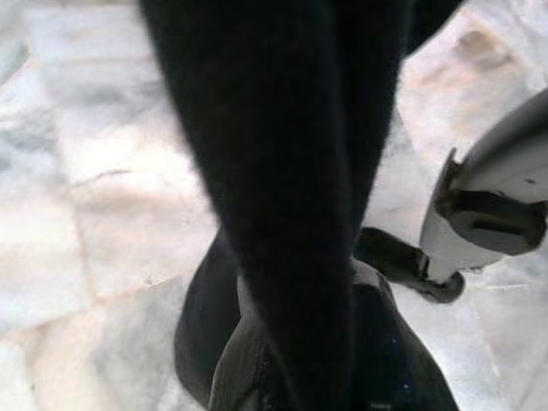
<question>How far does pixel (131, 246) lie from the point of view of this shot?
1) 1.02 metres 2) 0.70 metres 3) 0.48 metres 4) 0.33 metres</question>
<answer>2)</answer>
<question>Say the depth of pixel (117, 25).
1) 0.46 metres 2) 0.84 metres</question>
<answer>2)</answer>
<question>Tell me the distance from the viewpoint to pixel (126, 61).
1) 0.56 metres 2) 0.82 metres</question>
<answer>2)</answer>
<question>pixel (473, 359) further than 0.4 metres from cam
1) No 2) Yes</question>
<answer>2)</answer>
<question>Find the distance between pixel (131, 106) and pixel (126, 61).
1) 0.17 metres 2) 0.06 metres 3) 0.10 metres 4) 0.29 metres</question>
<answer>3)</answer>
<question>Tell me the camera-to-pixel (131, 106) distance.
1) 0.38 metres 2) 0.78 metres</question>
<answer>2)</answer>
